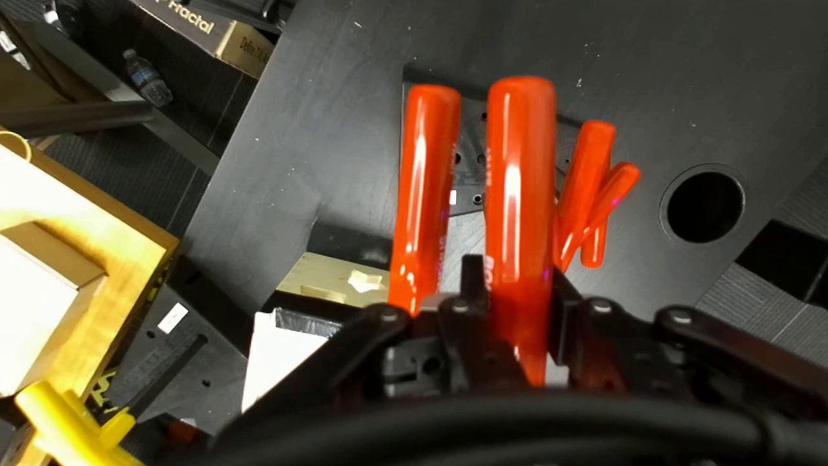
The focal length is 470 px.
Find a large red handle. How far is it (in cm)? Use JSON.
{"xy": [432, 110], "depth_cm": 16.5}
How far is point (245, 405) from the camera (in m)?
0.41
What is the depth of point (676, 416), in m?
0.08
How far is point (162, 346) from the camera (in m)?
0.50
